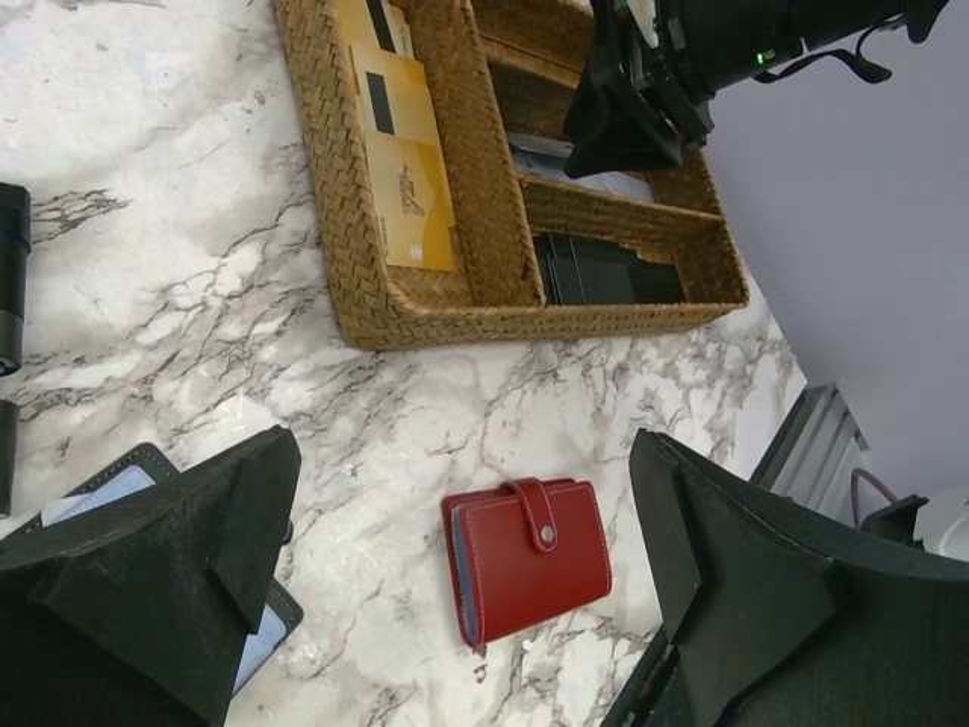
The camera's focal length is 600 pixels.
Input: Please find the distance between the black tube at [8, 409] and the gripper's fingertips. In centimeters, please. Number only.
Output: 17.3
